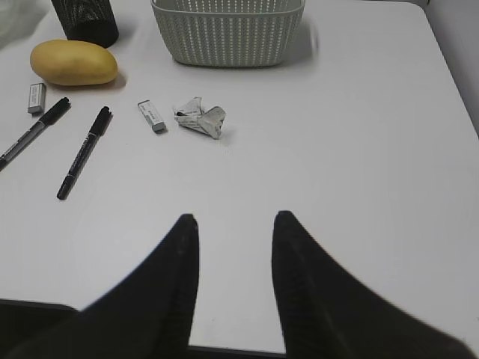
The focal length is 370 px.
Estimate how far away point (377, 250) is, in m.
0.36
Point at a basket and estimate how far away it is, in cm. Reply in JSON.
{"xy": [205, 33], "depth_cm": 48.3}
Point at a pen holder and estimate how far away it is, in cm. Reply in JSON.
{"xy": [87, 20], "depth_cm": 53.7}
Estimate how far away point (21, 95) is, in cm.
50.0
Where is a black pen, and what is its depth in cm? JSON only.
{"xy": [100, 123], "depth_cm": 45.7}
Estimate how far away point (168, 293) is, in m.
0.07
